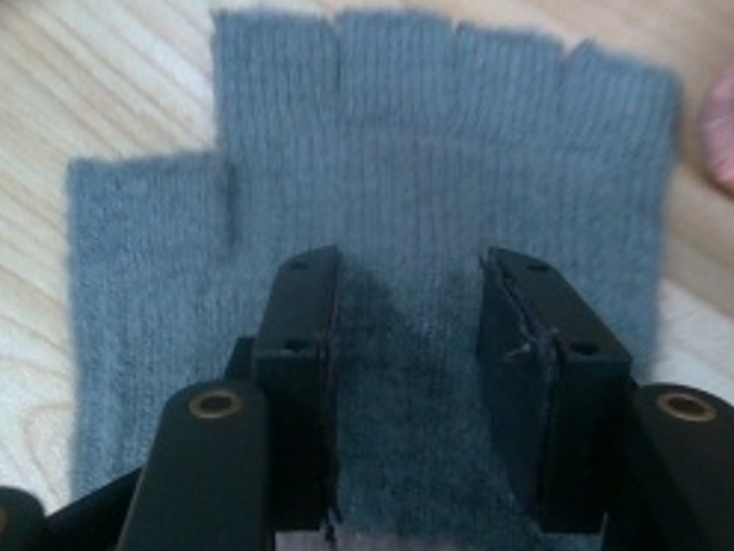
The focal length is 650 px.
[INFO] camera range to the spot at column 714, row 111: 0.113 metres
[INFO] the spot at column 291, row 413 vs the spot at column 205, row 537 nearer: the spot at column 205, row 537
[INFO] Euclidean distance the spot at column 291, row 413 to the spot at column 451, row 34: 0.081 metres
[INFO] the spot at column 223, row 170 range from camera: 0.110 metres
[INFO] d(the spot at column 57, row 274, the spot at column 205, row 537): 0.086 metres
[INFO] the spot at column 57, row 274 depth: 0.120 metres
[INFO] the spot at column 451, row 34 depth value: 0.120 metres
